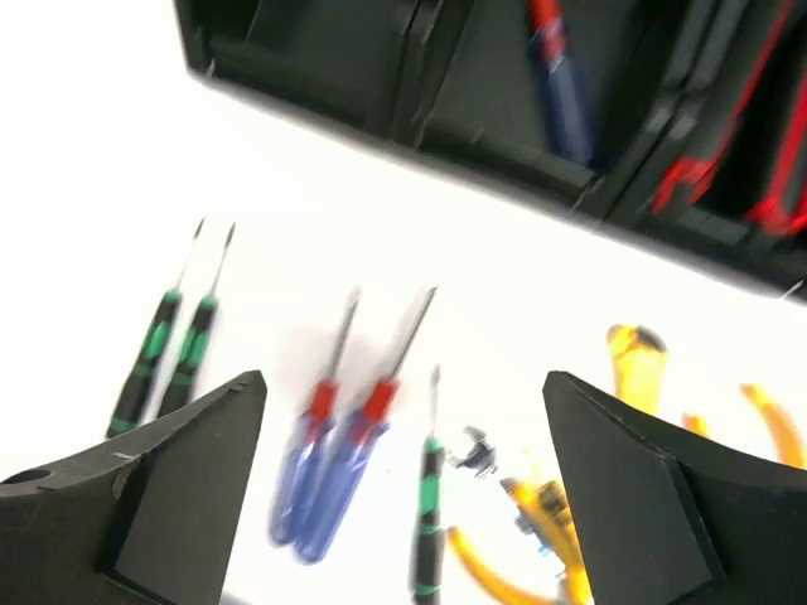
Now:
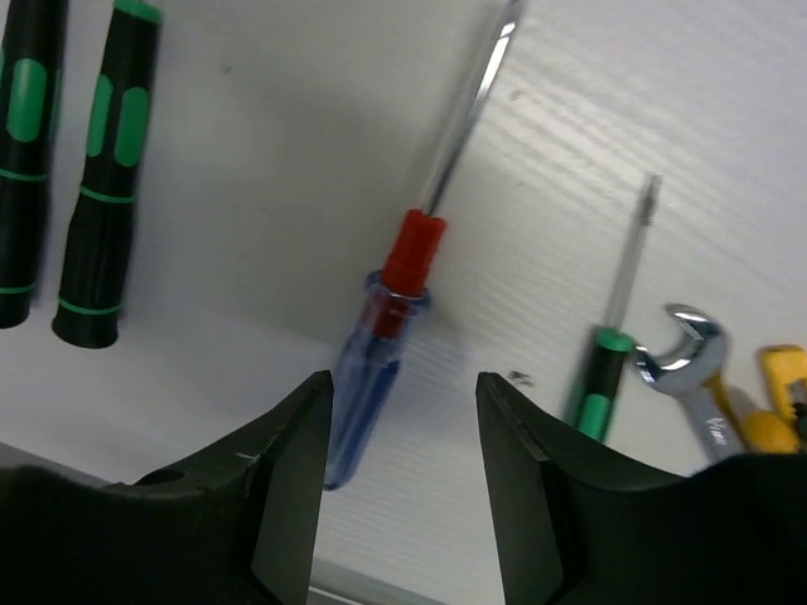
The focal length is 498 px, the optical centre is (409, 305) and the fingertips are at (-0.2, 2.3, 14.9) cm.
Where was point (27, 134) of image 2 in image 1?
[153, 354]
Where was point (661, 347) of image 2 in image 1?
[465, 451]
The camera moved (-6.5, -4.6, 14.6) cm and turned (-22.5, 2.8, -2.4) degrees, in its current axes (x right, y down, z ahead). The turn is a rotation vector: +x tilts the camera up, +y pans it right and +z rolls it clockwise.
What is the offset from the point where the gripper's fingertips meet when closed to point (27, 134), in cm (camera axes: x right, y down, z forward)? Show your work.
Same point in image 1: (153, 354)
Lens distortion: small
Without the rotation = (153, 354) rotated by (22.5, -2.8, 2.4) degrees = (111, 140)
Shift in x = 111 - 27 = 84 px
Pixels from centre = 111 - 409 = -298 px
Depth = (focal length * move right - pixels from centre * move ahead) / shift = (498 * (-6.5) - (-298) * 14.6) / 84 = (-3237 - (-4350.8)) / 84 = 1113.8 / 84 = 13.3 cm
Right of the camera ~ -10.4 cm
Down from the camera ~ -4.6 cm
Offset = (right, down, depth) - fingertips = (-10.4, -4.6, 13.3) - (-0.2, 2.3, 14.9) = (-10.2, -6.9, -1.6) cm
If I closed now, would that point be between the fingertips? no
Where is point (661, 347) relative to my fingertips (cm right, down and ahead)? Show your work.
Same point in image 1: (465, 451)
Lens distortion: small
Without the rotation = (465, 451) rotated by (22.5, -2.8, 2.4) degrees = (437, 253)
Shift in x = 437 - 661 = -224 px
Pixels from centre = 437 - 409 = 28 px
Depth = (focal length * move right - pixels from centre * move ahead) / shift = (498 * (-6.5) - 28 * 14.6) / (-224) = (-3237 - 408.8) / (-224) = -3645.8 / (-224) = 16.3 cm
Right of the camera = (x - centre x) * depth / focal length = (661 - 409) * 16.3 / 498 = 8.2 cm
Down from the camera = (y - centre y) * depth / focal length = (347 - 305) * 16.3 / 498 = 1.4 cm
Offset = (right, down, depth) - fingertips = (8.2, 1.4, 16.3) - (-0.2, 2.3, 14.9) = (8.4, -0.9, 1.4) cm
If I closed now, would that point be between the fingertips? no
